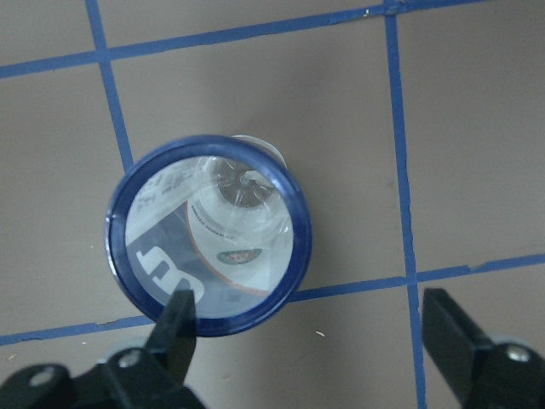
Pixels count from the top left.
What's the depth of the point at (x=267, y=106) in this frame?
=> 34.4 centimetres or so.
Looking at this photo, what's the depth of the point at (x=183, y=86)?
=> Maybe 34.0 centimetres.
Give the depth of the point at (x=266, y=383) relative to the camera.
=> The camera is 39.4 centimetres from the point at (x=266, y=383).
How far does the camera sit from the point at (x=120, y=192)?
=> 19.1 centimetres or so.
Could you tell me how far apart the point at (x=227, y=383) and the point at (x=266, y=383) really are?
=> Estimated: 3.9 centimetres.
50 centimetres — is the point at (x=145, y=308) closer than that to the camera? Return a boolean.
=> true
